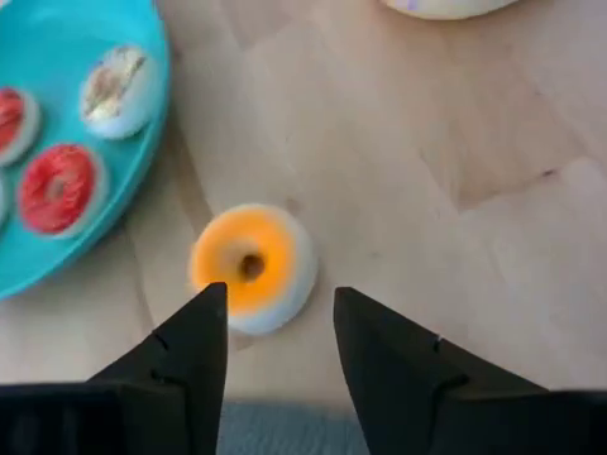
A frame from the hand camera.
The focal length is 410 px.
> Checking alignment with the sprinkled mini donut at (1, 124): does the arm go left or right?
Pretty sure it's left.
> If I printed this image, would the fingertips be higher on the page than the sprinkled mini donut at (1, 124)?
No.
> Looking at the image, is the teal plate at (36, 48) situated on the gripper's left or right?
That's left.
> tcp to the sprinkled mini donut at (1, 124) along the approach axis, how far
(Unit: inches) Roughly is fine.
6 in.
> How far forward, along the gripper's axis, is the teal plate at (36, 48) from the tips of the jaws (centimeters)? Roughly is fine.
About 20 cm.
